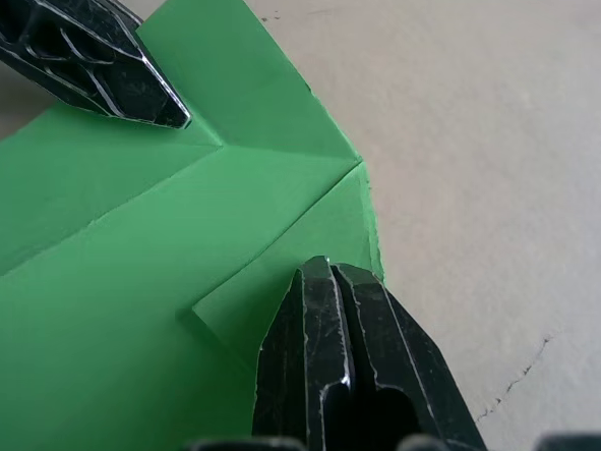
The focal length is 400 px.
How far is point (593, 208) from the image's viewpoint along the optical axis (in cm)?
13.1

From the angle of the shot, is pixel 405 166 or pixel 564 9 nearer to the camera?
pixel 405 166

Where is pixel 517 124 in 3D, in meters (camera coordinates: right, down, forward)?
(0.081, -0.038, 0.146)

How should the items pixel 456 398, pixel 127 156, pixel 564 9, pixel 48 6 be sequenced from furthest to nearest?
pixel 564 9 → pixel 127 156 → pixel 48 6 → pixel 456 398

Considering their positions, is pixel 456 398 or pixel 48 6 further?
pixel 48 6

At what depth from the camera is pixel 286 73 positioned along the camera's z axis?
0.434ft

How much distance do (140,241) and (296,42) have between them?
0.327 feet

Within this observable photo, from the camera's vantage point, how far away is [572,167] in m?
0.139

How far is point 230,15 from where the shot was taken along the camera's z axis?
0.126 meters

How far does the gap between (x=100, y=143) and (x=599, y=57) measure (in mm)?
203

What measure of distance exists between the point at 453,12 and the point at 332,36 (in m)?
0.059

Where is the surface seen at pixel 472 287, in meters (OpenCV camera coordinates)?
(0.049, 0.018, 0.112)

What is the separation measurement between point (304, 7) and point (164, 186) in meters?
0.106

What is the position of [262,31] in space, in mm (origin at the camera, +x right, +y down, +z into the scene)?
(-12, -64, 129)

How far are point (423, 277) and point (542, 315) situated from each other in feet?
0.117

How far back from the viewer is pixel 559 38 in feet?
0.562

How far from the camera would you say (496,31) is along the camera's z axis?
169 millimetres

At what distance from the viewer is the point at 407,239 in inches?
4.55

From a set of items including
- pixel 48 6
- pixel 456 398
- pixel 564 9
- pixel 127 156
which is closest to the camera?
pixel 456 398

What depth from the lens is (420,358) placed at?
0.064 meters

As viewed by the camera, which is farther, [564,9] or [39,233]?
[564,9]

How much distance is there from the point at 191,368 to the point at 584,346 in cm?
10.4

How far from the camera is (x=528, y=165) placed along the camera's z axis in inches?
5.41
